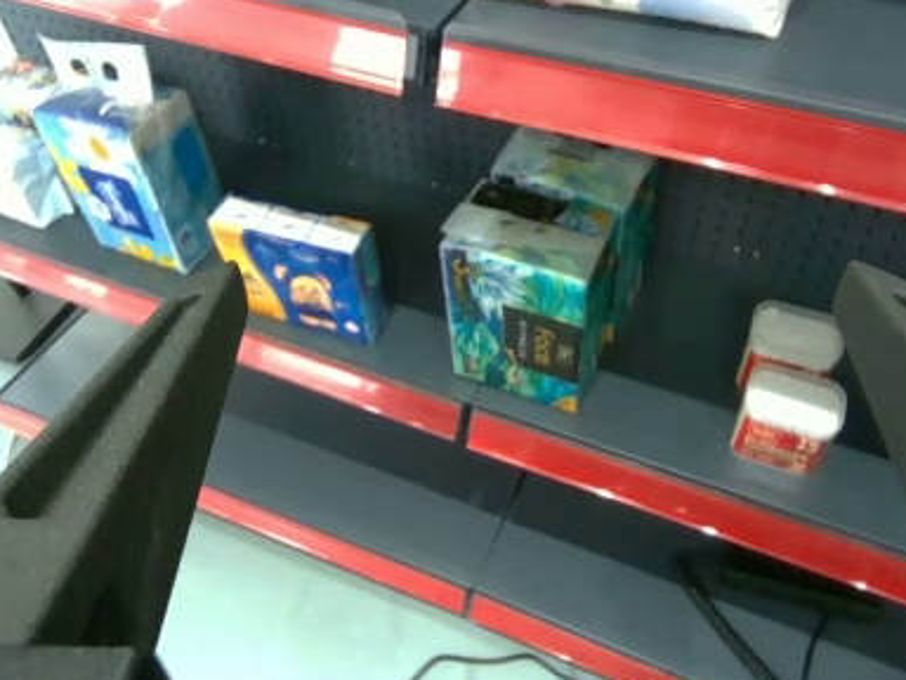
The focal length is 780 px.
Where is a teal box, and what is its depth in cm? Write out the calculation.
Pixel: (128, 149)
Opposite edges: (106, 95), (170, 268)
Span in the image = sqrt((170 - 106)**2 + (268 - 95)**2) = 184 px
True span ~ 18.2 cm
Depth = focal length * true span / span in the image = 780 * 18.2 / 184 = 77.2 cm
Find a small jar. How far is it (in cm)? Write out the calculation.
Pixel: (789, 423)
Opposite edges: (740, 406), (836, 433)
Span in the image = sqrt((836 - 740)**2 + (433 - 406)**2) = 100 px
True span ~ 8.0 cm
Depth = focal length * true span / span in the image = 780 * 8.0 / 100 = 62.4 cm
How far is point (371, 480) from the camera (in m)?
1.048
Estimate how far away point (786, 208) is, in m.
0.761
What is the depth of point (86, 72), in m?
0.763
